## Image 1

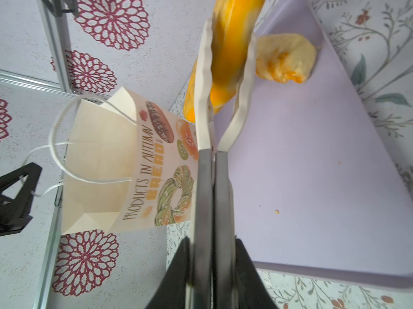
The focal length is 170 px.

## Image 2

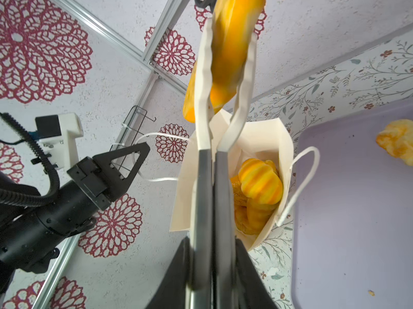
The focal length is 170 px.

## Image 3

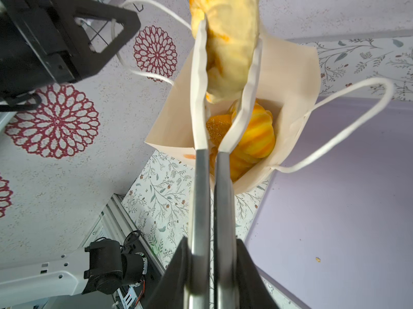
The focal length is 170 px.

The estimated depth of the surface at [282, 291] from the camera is 0.29 meters.
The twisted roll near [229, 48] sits 0.11 meters from the camera.
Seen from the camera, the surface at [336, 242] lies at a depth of 0.28 meters.
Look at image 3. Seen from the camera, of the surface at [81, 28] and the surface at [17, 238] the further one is the surface at [17, 238].
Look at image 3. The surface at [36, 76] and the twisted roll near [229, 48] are 0.17 meters apart.
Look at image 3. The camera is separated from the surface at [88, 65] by 0.17 meters.
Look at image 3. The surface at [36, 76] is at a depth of 0.15 meters.
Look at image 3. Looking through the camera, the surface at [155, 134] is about 0.20 meters away.
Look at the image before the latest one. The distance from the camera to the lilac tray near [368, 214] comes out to 0.29 meters.
